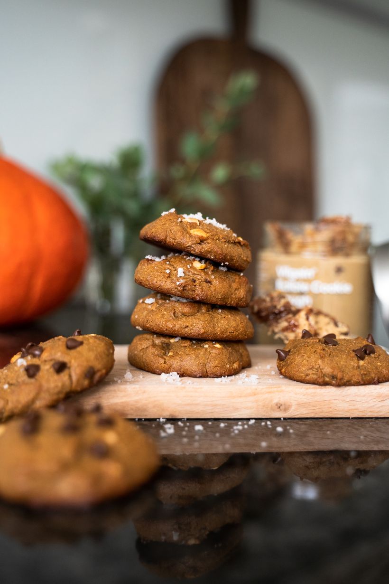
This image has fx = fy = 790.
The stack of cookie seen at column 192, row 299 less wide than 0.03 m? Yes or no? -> No.
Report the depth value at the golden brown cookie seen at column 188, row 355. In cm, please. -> 46.1 cm.
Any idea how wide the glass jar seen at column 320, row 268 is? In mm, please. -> 76 mm.
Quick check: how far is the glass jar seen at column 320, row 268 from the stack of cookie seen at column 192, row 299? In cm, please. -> 16.6 cm.
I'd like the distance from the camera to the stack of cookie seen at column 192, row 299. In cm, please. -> 46.0 cm.
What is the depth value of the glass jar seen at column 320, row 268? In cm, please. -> 59.4 cm.
